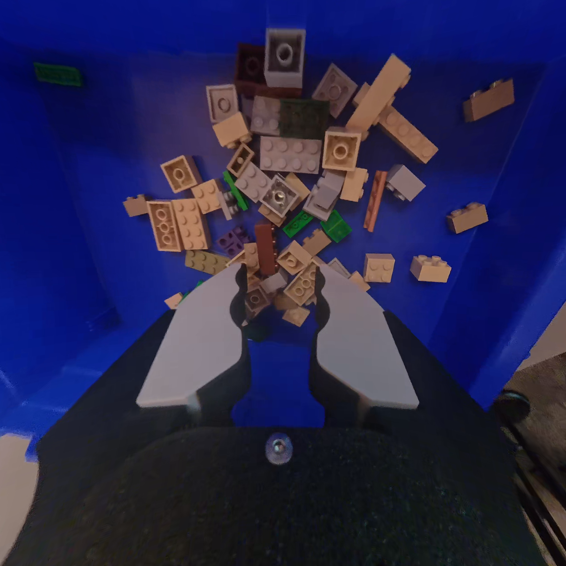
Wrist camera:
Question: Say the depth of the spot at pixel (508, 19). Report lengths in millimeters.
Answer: Roughly 84 millimeters from the viewpoint.

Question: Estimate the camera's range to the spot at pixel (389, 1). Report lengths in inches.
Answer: It's about 3.1 inches away.

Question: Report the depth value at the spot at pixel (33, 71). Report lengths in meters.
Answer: 0.132 meters from the camera.

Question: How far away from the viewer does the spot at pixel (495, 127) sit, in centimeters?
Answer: It's about 11.9 centimeters away.

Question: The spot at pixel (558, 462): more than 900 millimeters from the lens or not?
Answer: yes

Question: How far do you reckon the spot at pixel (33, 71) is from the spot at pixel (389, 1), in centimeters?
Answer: Straight line: 18.2 centimeters.

